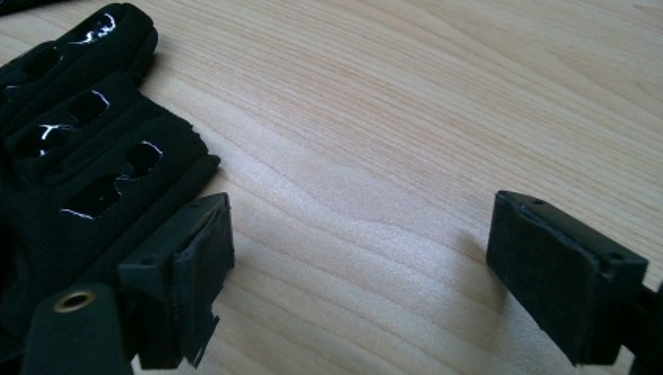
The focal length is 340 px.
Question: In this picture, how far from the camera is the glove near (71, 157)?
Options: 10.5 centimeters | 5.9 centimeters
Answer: 10.5 centimeters

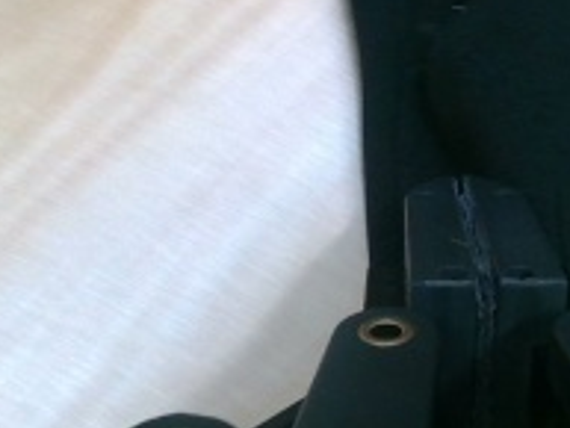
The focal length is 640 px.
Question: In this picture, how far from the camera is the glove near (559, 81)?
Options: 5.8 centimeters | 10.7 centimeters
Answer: 10.7 centimeters

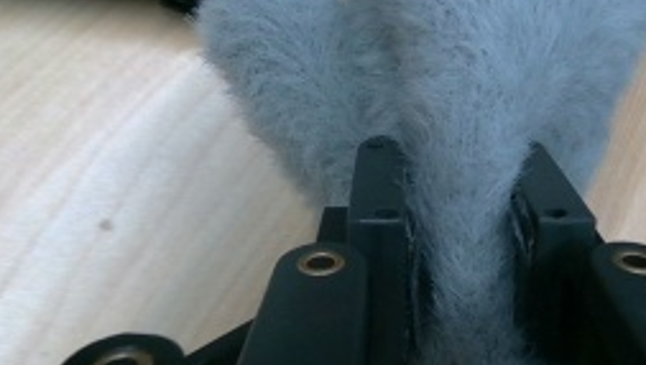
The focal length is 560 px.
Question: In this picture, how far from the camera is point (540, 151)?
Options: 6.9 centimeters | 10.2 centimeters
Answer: 10.2 centimeters

